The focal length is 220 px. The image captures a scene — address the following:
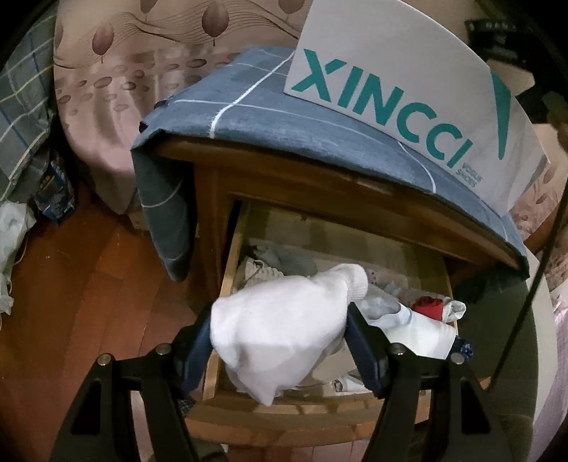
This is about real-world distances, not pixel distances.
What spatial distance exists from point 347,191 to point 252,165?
6.1 centimetres

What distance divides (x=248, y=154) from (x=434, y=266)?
0.395 m

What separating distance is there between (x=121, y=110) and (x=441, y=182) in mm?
588

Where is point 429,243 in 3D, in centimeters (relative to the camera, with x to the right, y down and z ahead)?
(17.4, 1.2, 22.2)

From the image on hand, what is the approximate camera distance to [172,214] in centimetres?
19.6

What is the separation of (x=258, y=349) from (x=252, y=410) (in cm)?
12.5

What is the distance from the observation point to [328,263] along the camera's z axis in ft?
1.127

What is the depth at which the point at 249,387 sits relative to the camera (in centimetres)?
8.0

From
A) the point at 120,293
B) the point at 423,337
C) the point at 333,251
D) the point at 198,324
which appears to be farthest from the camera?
the point at 120,293

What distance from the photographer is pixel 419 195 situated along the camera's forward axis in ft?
0.439

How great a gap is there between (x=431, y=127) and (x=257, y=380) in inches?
8.12

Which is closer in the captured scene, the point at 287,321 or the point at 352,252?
the point at 287,321

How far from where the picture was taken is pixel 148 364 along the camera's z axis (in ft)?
0.186

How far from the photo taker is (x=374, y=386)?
5.9 cm

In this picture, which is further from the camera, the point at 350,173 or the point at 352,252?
the point at 352,252

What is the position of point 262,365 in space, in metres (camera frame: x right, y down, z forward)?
(-0.009, 0.057, 0.081)

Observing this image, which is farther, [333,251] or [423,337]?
[333,251]

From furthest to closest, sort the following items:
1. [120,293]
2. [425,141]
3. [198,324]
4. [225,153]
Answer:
1. [120,293]
2. [425,141]
3. [225,153]
4. [198,324]

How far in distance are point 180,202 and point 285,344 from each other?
17.0cm

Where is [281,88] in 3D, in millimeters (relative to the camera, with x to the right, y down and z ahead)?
(-1, -121, 159)

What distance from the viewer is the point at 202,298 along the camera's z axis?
0.508 m

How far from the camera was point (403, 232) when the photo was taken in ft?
0.692

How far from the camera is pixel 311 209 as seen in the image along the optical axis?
20.1cm
